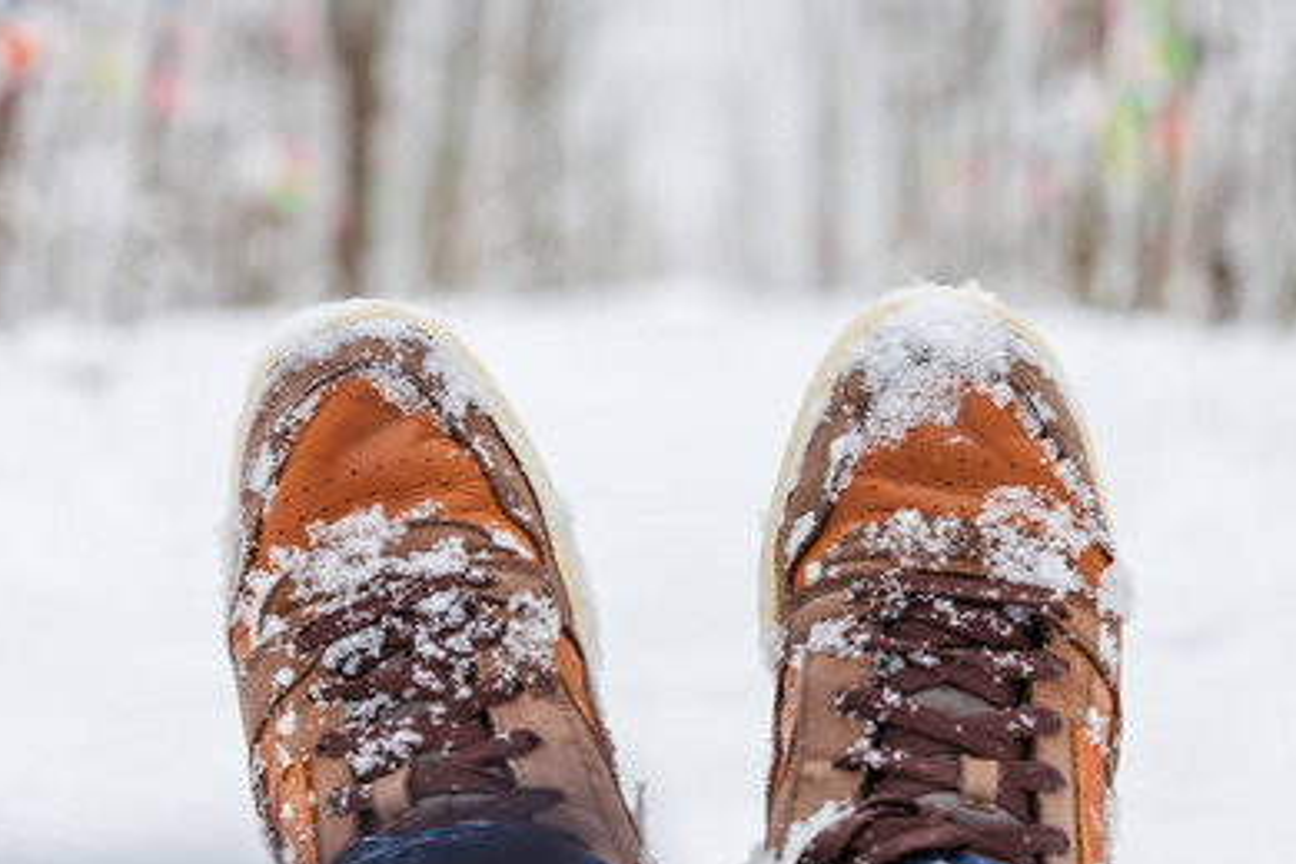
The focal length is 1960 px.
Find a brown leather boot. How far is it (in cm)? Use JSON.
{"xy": [410, 603], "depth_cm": 60.4}
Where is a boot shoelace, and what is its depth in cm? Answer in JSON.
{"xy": [938, 736], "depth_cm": 55.4}
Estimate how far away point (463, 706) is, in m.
0.571
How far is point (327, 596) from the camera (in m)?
0.614
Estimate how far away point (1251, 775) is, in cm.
62.7
